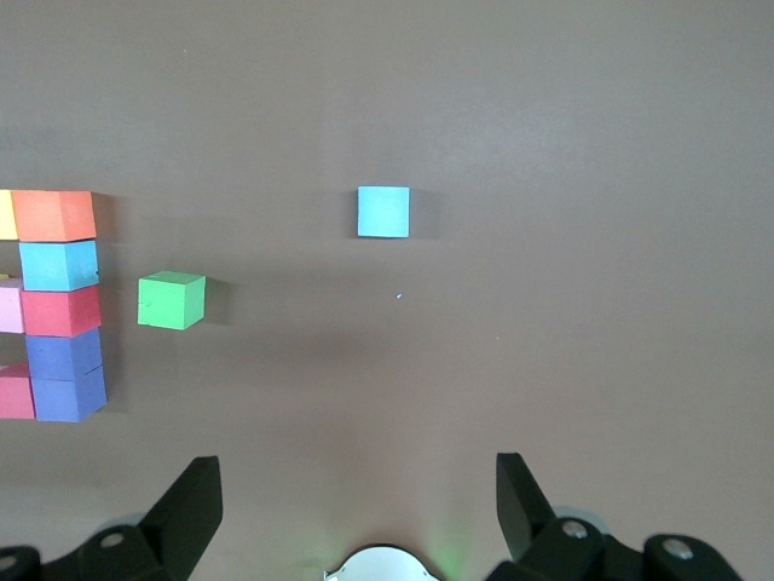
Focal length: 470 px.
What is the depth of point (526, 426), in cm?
66.6
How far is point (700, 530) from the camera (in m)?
0.689
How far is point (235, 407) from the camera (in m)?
0.679
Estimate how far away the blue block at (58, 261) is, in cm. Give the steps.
True size: about 5.9 cm
Endpoints: (58, 243), (60, 289)
Apparent size = sqrt((60 - 58)^2 + (289 - 243)^2) = 46 px
Distance = focal length * true size / apparent size = 470 * 5.9 / 46 = 60.3 cm
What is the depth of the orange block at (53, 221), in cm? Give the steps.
True size: about 6.1 cm
Endpoints: (53, 191), (53, 241)
Apparent size = 241 - 191 = 50 px
Distance = focal length * true size / apparent size = 470 * 6.1 / 50 = 57.3 cm
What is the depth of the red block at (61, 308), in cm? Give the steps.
True size: about 5.8 cm
Endpoints: (60, 292), (63, 335)
Apparent size = sqrt((63 - 60)^2 + (335 - 292)^2) = 43 px
Distance = focal length * true size / apparent size = 470 * 5.8 / 43 = 63.4 cm
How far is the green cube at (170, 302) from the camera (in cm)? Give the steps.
True size: about 7.4 cm
Endpoints: (169, 328), (173, 272)
Apparent size = sqrt((173 - 169)^2 + (328 - 272)^2) = 56 px
Distance = focal length * true size / apparent size = 470 * 7.4 / 56 = 62.1 cm
